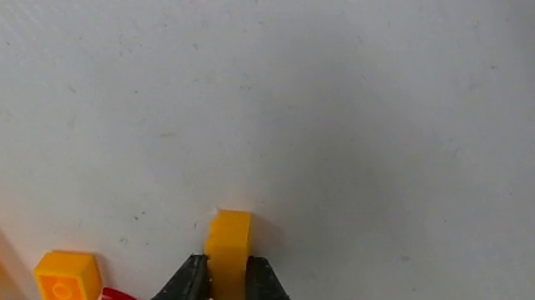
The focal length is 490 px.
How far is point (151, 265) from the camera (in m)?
0.16
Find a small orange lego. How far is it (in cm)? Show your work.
Pixel: (68, 276)
Edge pixels: (36, 278), (101, 283)
Span in pixels = √((101 - 36)² + (283 - 278)²) = 65 px
Real span ≈ 2.0 cm
Distance = focal length × real span / span in pixels = 490 × 2.0 / 65 = 15.1 cm
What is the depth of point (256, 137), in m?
0.13
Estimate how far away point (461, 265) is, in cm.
14.0
